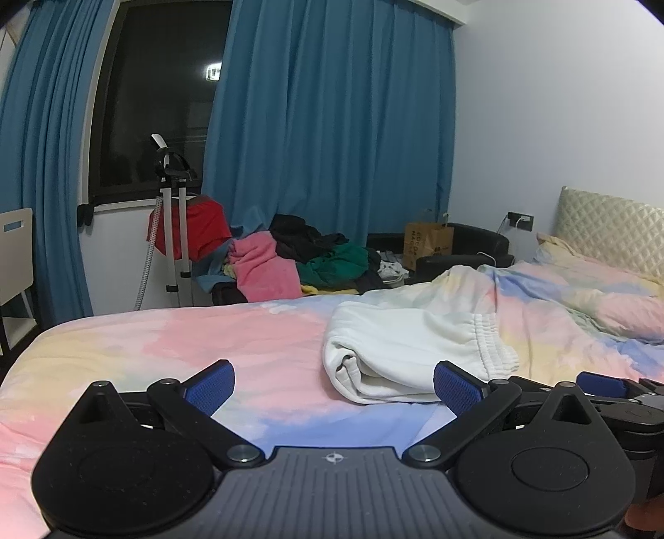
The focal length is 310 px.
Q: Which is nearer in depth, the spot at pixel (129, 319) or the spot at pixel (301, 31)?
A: The spot at pixel (129, 319)
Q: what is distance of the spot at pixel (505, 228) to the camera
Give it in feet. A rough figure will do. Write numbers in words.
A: Six feet
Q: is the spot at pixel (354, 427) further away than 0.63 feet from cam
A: Yes
